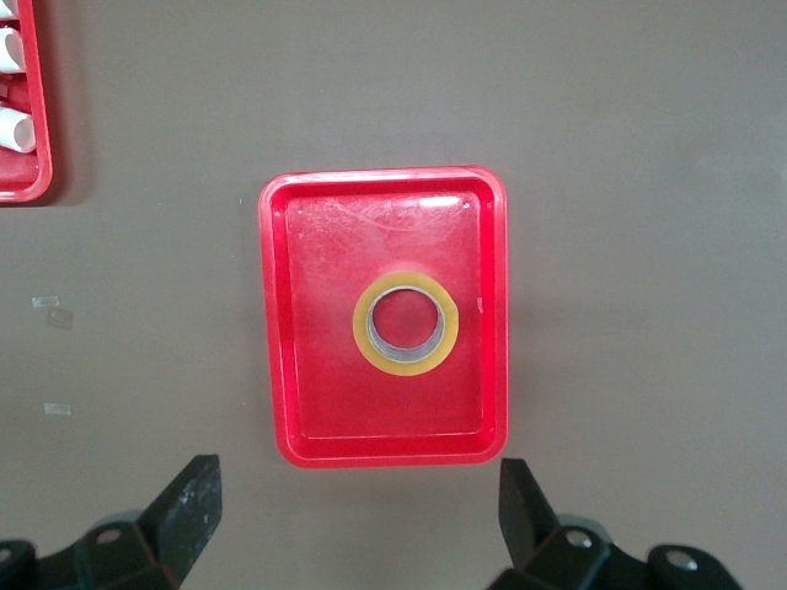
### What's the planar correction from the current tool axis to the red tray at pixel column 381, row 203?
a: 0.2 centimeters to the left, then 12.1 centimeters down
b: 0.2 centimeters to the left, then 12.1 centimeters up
b

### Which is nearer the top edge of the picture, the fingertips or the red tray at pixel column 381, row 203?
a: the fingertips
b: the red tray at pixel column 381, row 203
b

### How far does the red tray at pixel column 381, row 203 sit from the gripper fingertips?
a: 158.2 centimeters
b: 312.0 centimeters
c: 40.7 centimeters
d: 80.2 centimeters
c

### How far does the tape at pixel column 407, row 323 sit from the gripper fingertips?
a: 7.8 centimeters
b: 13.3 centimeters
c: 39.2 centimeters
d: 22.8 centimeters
c

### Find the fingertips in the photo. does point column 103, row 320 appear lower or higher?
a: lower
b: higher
b

